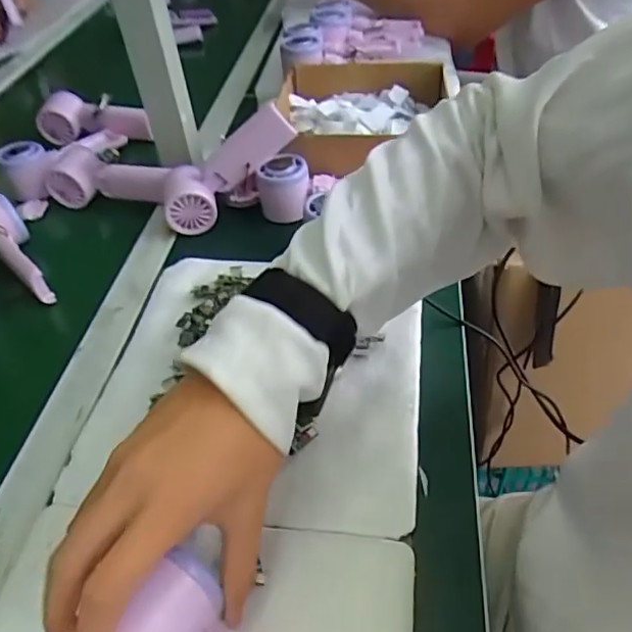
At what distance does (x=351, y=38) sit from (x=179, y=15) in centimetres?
35.7

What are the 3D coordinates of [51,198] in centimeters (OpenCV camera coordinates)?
(-31.4, -13.9, 68.4)

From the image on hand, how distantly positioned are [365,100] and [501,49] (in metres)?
0.389

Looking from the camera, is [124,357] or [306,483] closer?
[306,483]

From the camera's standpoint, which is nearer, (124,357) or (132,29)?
(124,357)

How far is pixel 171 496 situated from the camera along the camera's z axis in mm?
255

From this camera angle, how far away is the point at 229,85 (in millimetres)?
879

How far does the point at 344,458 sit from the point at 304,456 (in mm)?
28

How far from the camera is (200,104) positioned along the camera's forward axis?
110.8cm

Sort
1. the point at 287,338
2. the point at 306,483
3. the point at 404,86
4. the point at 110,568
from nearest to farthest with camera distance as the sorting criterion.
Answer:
the point at 110,568 → the point at 287,338 → the point at 306,483 → the point at 404,86

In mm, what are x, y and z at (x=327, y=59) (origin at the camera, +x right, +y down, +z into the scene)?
(15, -346, 791)

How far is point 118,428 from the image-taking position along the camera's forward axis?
42.1 cm

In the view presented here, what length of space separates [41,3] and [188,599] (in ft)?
3.697

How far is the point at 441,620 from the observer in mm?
552

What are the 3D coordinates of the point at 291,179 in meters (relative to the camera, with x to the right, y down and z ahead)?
(-0.025, -0.139, 0.587)

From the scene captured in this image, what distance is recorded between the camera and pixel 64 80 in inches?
43.49

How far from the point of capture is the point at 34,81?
1.103 m

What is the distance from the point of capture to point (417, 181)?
33.3 cm

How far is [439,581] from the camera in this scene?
558 millimetres

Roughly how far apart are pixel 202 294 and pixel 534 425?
42.7 centimetres

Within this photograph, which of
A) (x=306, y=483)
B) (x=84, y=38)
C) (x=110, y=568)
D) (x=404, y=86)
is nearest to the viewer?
(x=110, y=568)

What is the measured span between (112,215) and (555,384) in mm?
536

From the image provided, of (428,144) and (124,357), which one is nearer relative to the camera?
(428,144)
